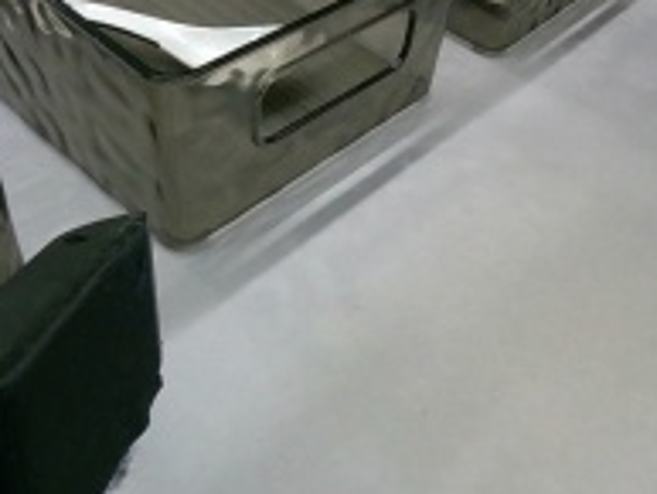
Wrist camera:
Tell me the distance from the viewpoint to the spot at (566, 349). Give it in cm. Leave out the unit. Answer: 25.3
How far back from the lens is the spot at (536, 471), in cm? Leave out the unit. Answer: 22.3
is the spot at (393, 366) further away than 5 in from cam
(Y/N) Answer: Y
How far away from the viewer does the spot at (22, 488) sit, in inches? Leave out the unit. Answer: 2.7
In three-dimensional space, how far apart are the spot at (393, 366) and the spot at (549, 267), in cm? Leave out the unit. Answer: 7.7
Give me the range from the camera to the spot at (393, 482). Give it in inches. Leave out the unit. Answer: 8.6
